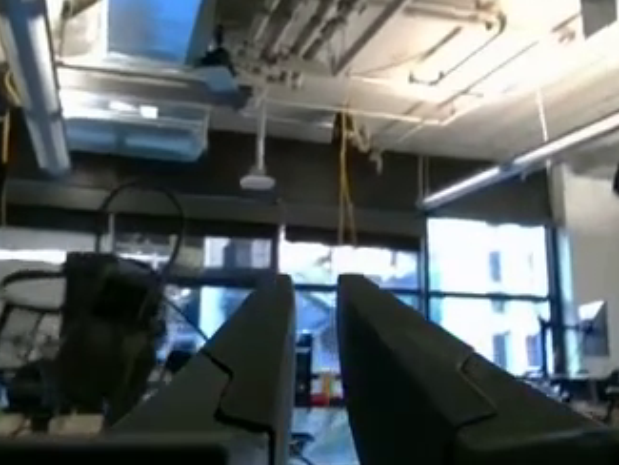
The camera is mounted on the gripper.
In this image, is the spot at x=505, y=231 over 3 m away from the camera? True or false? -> True.
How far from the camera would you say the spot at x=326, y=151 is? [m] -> 5.507 m.
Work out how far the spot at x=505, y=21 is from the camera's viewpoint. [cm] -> 379.7 cm.
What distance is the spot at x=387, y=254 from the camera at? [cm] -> 528.8 cm.
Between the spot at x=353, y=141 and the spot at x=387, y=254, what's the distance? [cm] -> 100.6 cm.
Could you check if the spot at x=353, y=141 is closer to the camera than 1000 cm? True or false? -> True.
